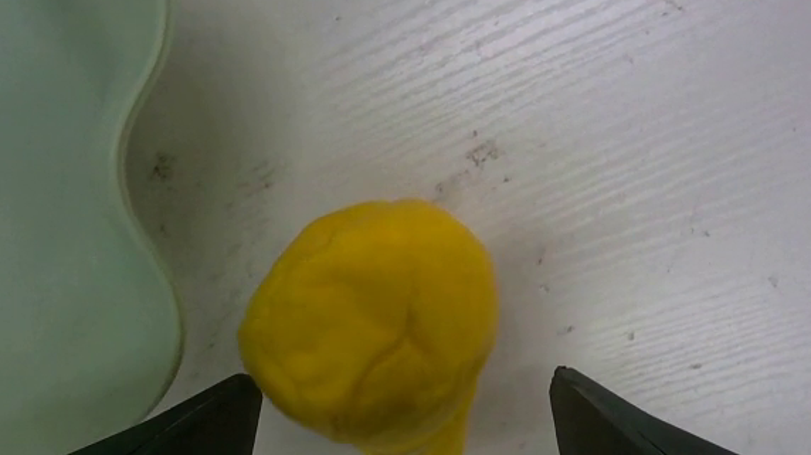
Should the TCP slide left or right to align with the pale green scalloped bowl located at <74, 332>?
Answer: left
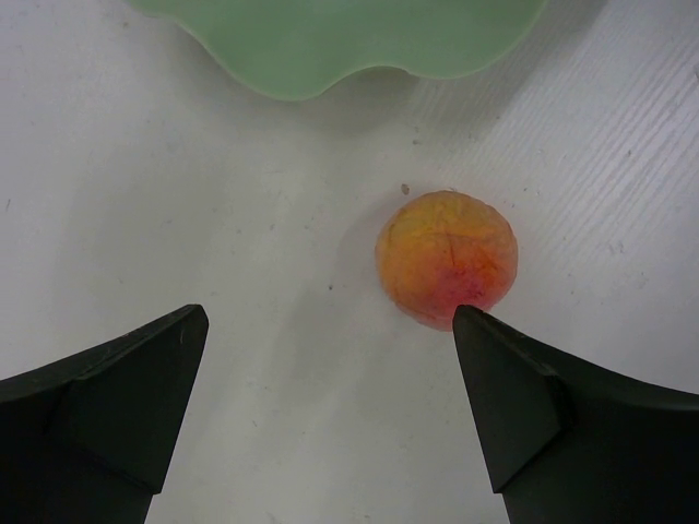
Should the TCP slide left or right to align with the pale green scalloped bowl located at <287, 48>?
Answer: left
